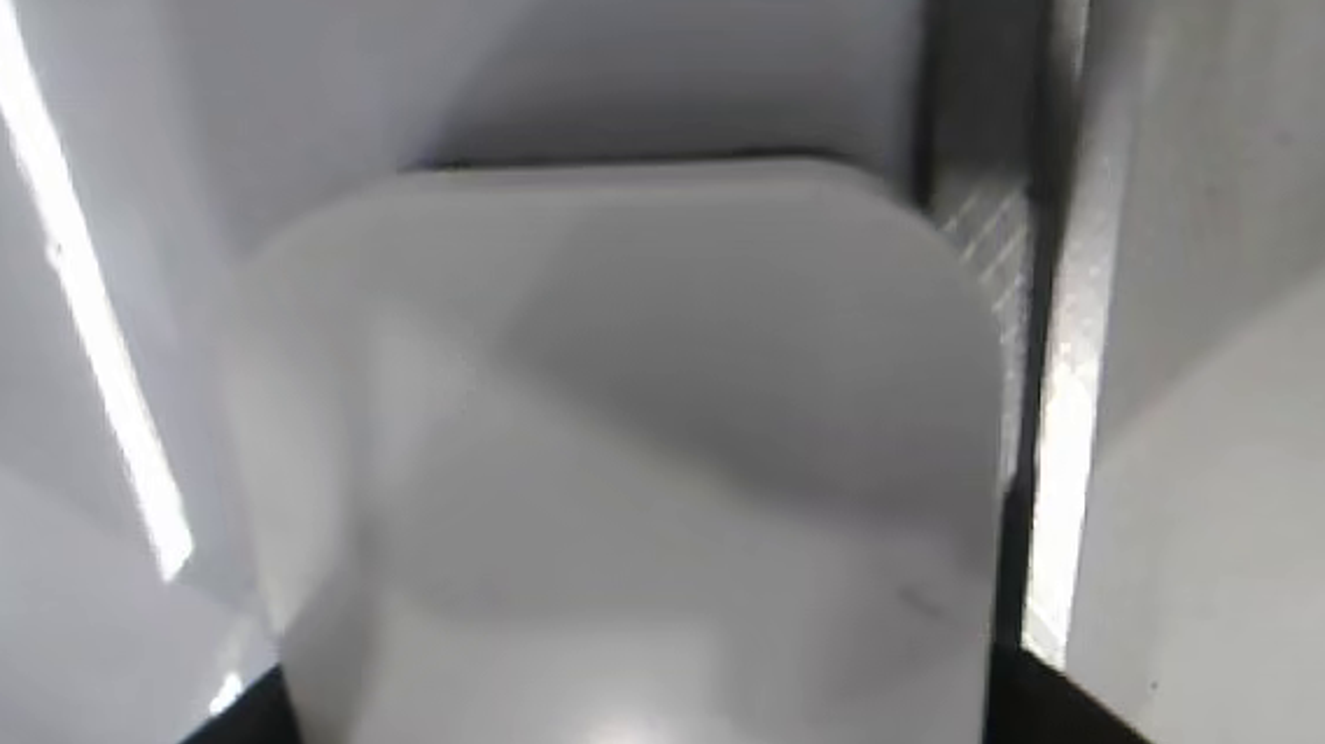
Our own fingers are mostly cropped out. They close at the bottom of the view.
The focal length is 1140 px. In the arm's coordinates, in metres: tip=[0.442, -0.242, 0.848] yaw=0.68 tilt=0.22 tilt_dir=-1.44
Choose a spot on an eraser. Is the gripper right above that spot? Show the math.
Eraser: pixel (635, 626)
Going straight down, the gripper lands at: (649, 727)
Error right in the picture: about 0.000 m
Error up in the picture: about 0.024 m
Picture right, in the arm's axes = (cos(yaw), sin(yaw)) = (cos(0.68), sin(0.68)) = (0.778, 0.629)
Picture up, in the arm's axes = (-sin(yaw), cos(yaw)) = (-0.629, 0.778)
Move = error right * picture right + error up * picture up = 0.000 * (0.778, 0.629) + 0.024 * (-0.629, 0.778) = (-0.015, 0.019) m
Target = tip + move = (0.442, -0.242) + (-0.015, 0.019) = (0.427, -0.223) m
Distance to move = sqrt((-0.015)^2 + 0.019^2) = 0.024 m
Lined up (within 0.02 m)? 0.024 >= 0.02, so no
